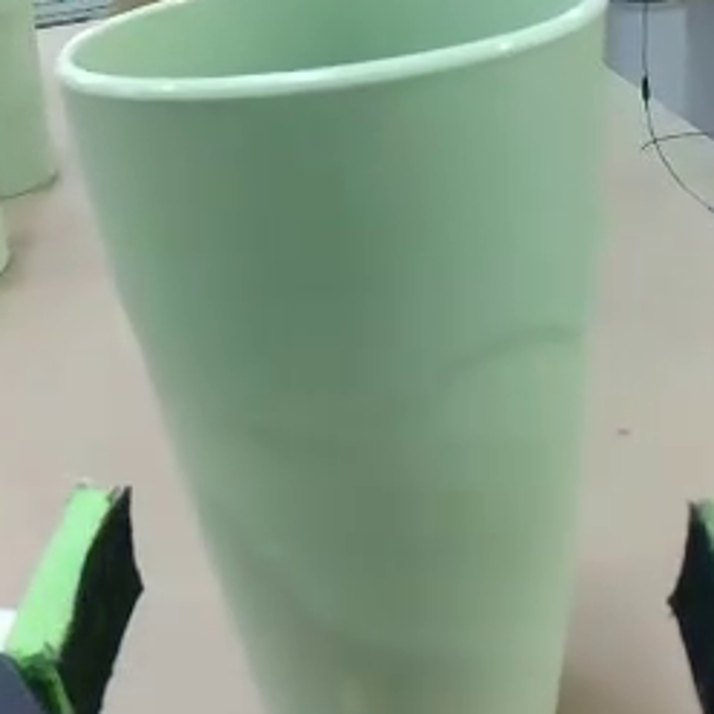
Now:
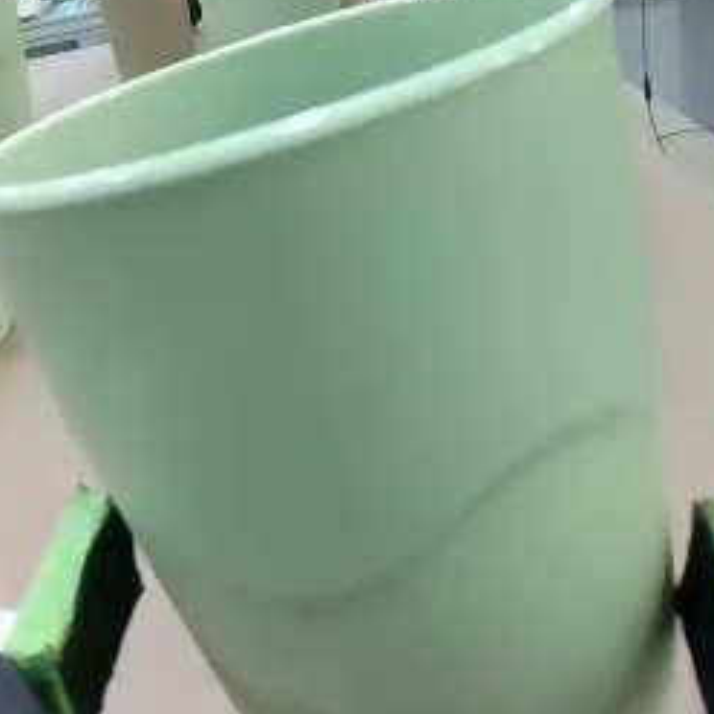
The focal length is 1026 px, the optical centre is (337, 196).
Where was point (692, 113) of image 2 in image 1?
[691, 118]
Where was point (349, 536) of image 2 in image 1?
[223, 282]
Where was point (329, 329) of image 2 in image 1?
[208, 125]
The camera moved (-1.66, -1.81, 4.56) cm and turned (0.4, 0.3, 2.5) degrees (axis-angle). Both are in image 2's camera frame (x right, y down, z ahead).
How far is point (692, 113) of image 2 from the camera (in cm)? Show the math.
Same point in image 1: (691, 118)
Lens distortion: too large to triangulate
Estimated depth ~ 344.1 cm
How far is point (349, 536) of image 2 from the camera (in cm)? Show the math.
Same point in image 1: (223, 282)
Lens distortion: too large to triangulate
Estimated depth ~ 9.1 cm
